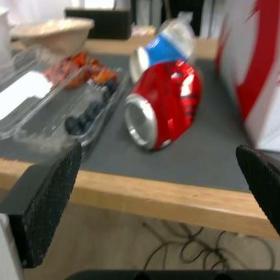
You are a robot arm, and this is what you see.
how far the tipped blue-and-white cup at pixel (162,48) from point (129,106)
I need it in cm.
18.5 centimeters
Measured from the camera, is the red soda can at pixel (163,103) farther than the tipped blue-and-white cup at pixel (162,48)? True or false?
false
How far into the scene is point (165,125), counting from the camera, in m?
0.241 meters
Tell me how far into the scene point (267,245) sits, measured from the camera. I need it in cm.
100.5 centimeters
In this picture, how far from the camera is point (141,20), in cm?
180.8 centimeters
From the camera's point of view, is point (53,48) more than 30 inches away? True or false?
false
